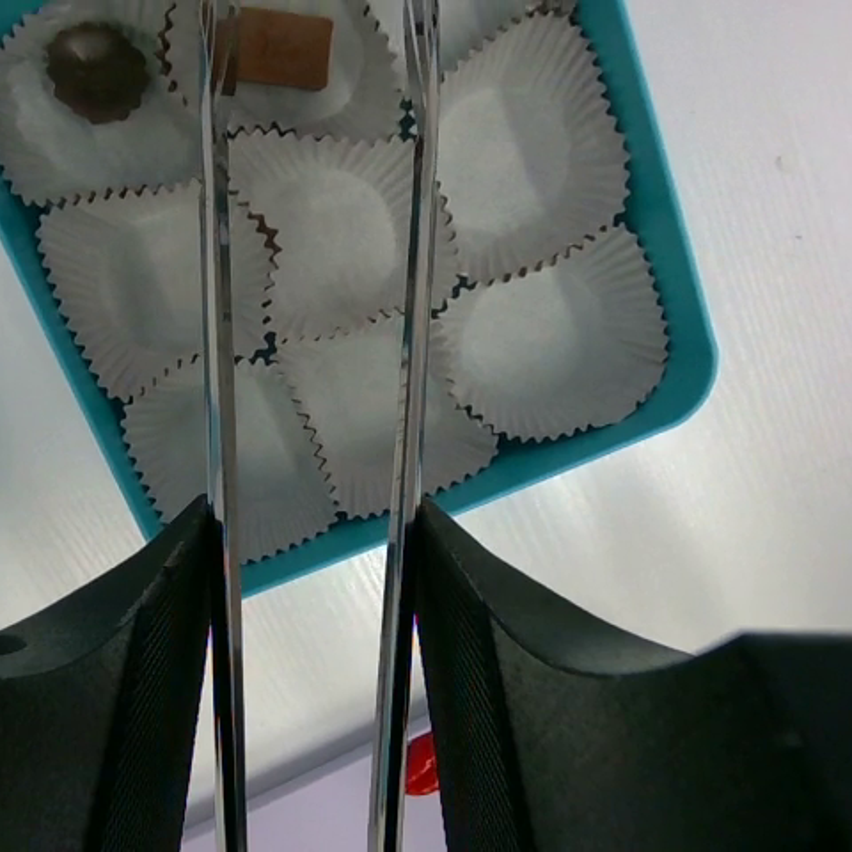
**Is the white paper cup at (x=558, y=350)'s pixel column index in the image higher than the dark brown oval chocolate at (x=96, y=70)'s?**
yes

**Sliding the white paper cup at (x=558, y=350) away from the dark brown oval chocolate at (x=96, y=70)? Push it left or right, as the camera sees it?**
right

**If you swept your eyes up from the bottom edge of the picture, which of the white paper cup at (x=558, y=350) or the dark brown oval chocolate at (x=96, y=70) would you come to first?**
the white paper cup

